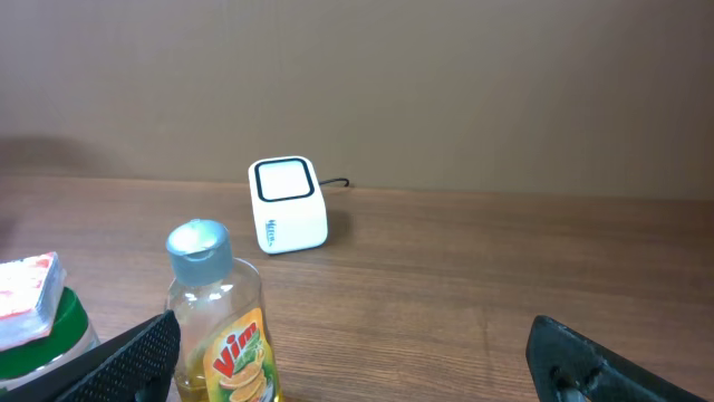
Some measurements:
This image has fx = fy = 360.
Right now, the white barcode scanner is 38.1 centimetres from the gripper tips.
